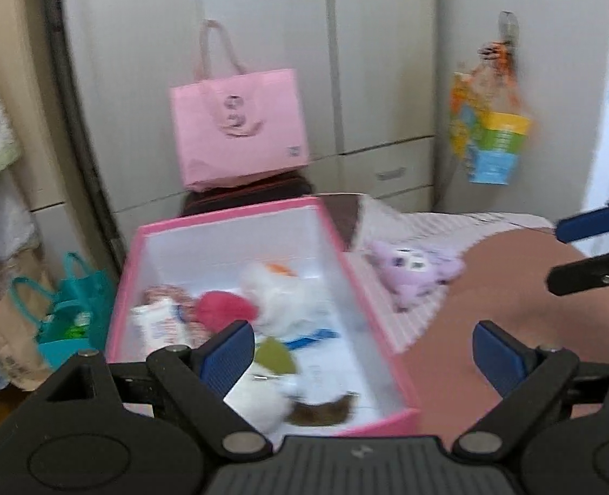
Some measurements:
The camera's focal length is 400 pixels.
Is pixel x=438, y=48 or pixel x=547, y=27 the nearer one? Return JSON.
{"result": "pixel x=547, y=27"}
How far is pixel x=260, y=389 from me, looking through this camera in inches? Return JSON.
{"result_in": 12}
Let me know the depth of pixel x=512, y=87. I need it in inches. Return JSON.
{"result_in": 32}
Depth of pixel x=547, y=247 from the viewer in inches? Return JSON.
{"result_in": 20}
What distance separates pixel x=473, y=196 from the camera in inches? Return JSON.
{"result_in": 45}
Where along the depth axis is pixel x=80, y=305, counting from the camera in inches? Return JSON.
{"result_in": 38}
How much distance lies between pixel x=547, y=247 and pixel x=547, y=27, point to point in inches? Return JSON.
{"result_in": 21}
